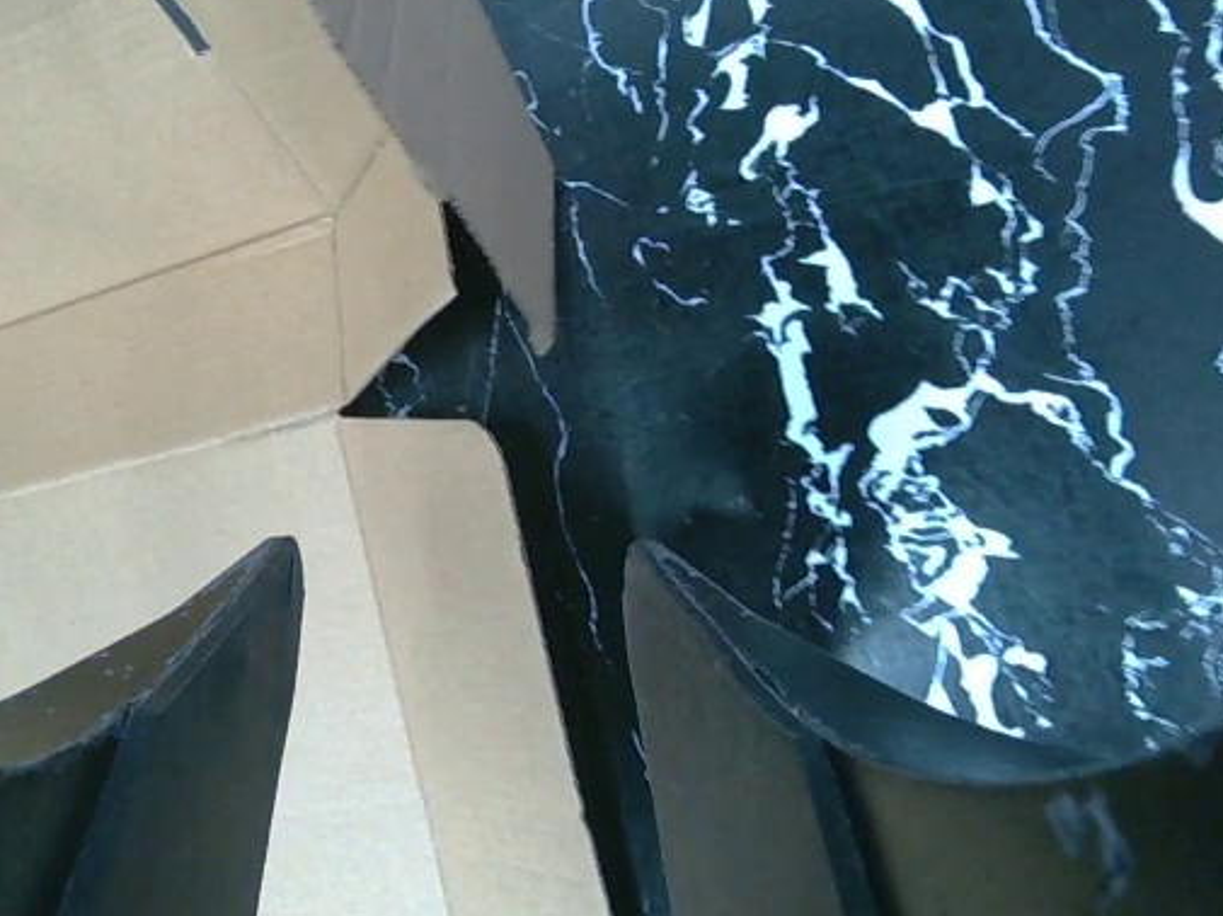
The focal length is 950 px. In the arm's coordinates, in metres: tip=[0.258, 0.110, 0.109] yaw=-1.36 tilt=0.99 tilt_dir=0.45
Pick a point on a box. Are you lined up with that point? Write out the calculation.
Box: at (78, 146)
Where the gripper would land, going straight down: (599, 544)
Error right in the picture ~ -0.118 m
Error up in the picture ~ 0.101 m
Picture right, in the arm's axes = (cos(yaw), sin(yaw)) = (cos(-1.36), sin(-1.36)) = (0.209, -0.978)
Picture up, in the arm's axes = (-sin(yaw), cos(yaw)) = (0.978, 0.209)
Move = error right * picture right + error up * picture up = -0.118 * (0.209, -0.978) + 0.101 * (0.978, 0.209) = (0.074, 0.137) m
Goal = tip + move = (0.258, 0.110) + (0.074, 0.137) = (0.332, 0.247) m
Length of the move = sqrt(0.074**2 + 0.137**2) = 0.156 m
Lined up (within 0.02 m)? 0.156 >= 0.02, so no
